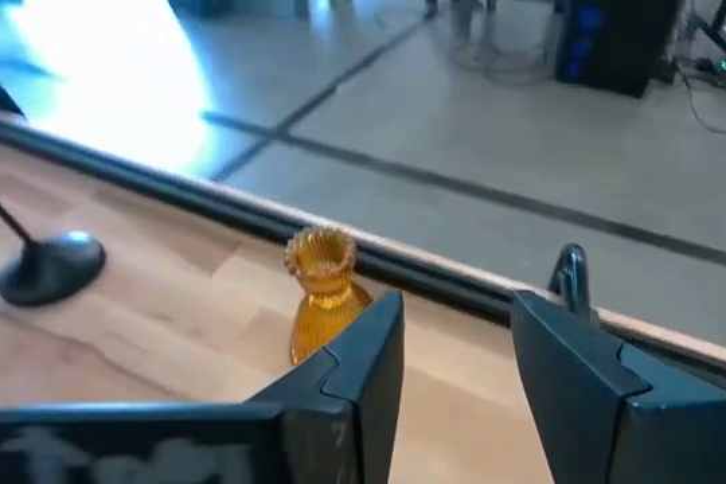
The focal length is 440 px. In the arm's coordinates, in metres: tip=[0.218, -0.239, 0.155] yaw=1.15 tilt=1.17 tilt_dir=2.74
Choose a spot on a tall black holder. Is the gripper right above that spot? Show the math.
Tall black holder: at (58, 264)
Going straight down, the gripper lands: below the image
Offset right in the image ~ -0.294 m
Offset up in the image ~ 0.158 m
Image right, in the arm's axes = (cos(yaw), sin(yaw)) = (cos(1.15), sin(1.15)) = (0.408, 0.913)
Image up, in the arm's axes = (-sin(yaw), cos(yaw)) = (-0.913, 0.408)
Move = offset right * image right + offset up * image up = -0.294 * (0.408, 0.913) + 0.158 * (-0.913, 0.408) = (-0.264, -0.204) m
Goal = tip + move = (0.218, -0.239) + (-0.264, -0.204) = (-0.046, -0.443) m
Length of the move = sqrt((-0.264)**2 + (-0.204)**2) = 0.334 m
Lined up (within 0.02 m)? 0.334 >= 0.02, so no
